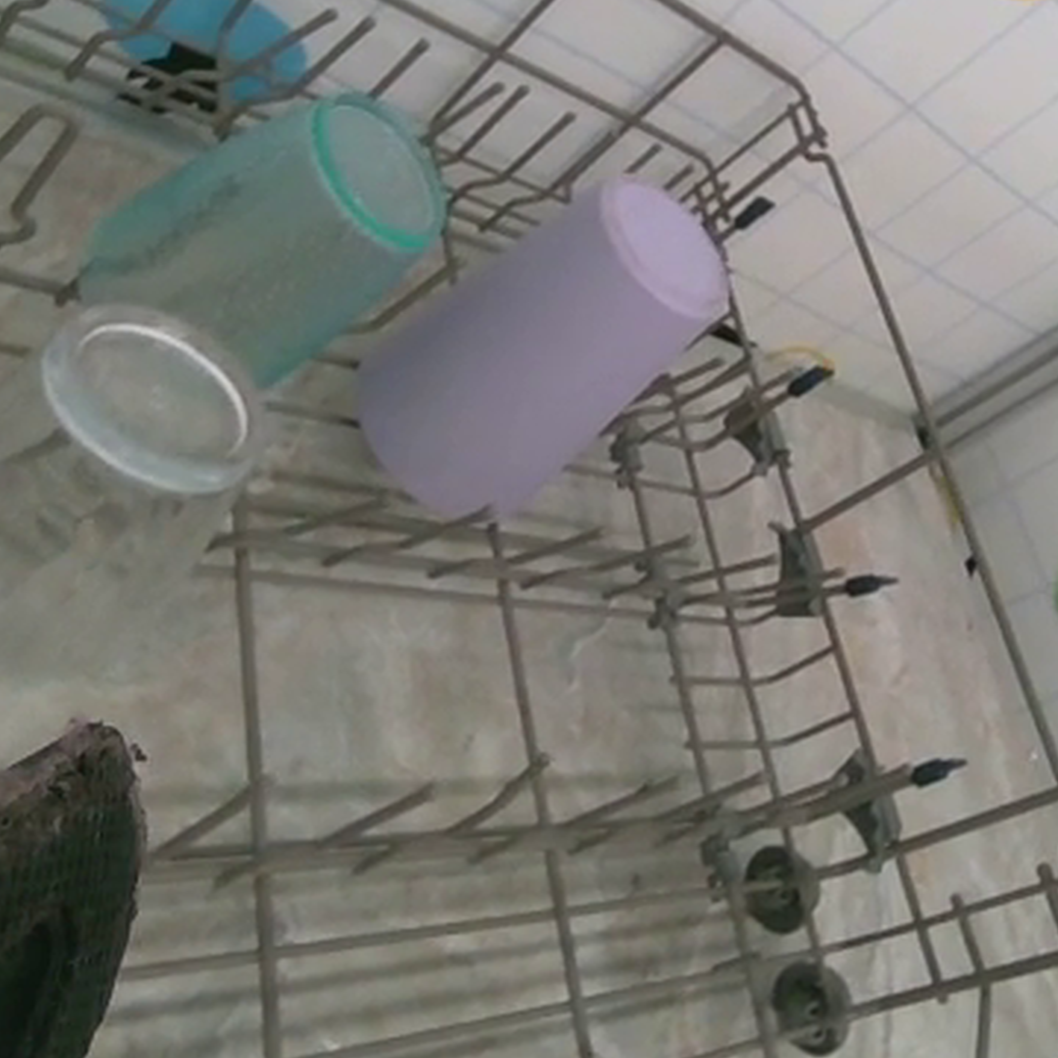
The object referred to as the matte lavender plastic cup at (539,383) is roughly 14.7 cm long.
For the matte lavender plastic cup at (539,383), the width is 7.3 cm.
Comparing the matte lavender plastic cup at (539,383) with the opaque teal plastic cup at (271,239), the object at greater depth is the matte lavender plastic cup.
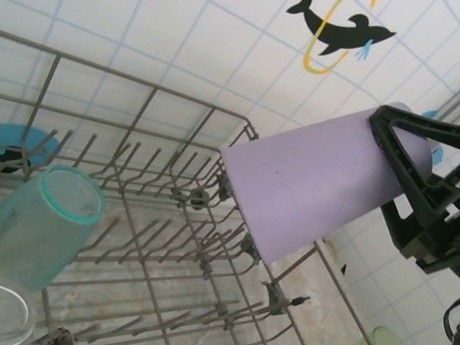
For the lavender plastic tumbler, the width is 9.5 cm.
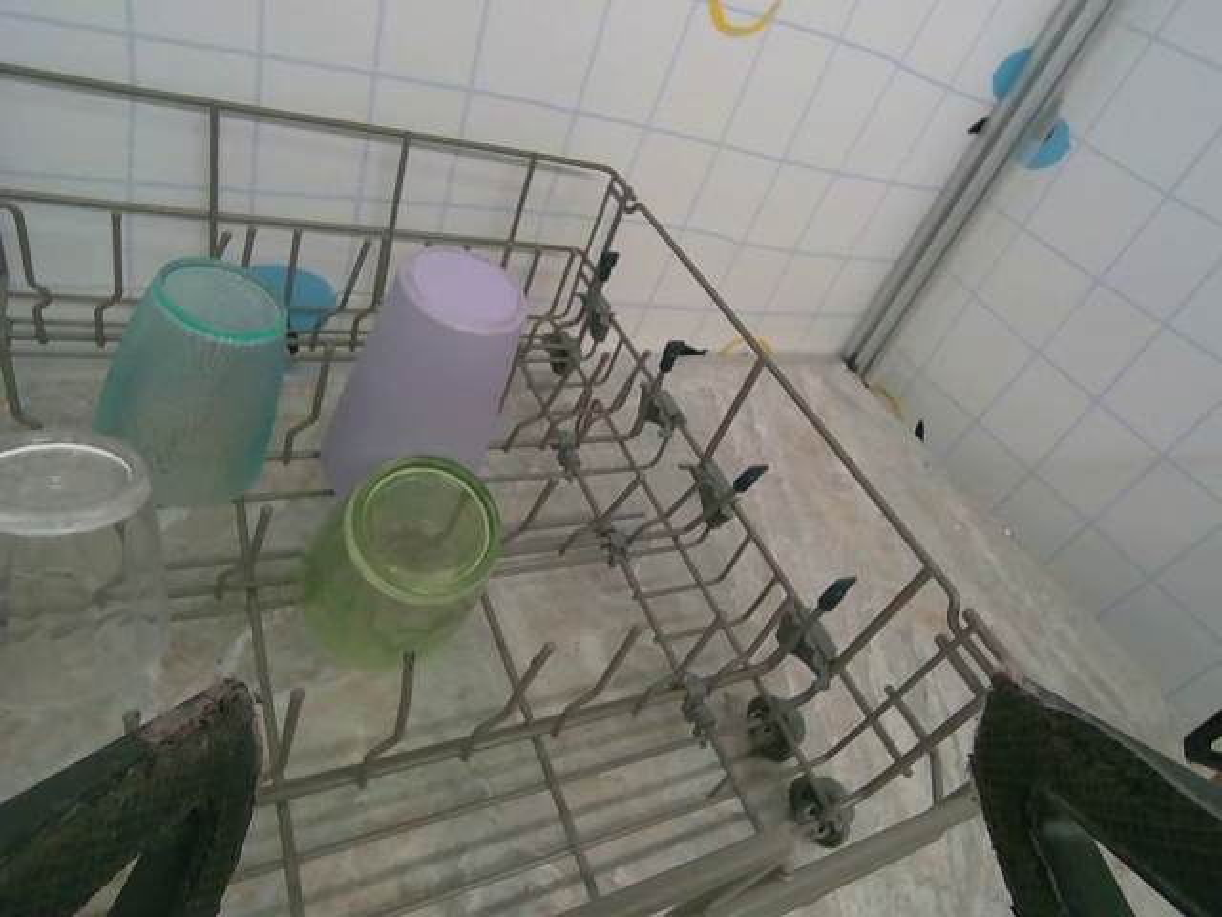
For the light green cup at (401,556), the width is 7.1 cm.
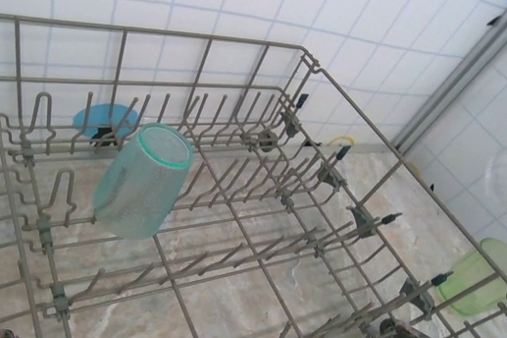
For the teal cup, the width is 6.8 cm.
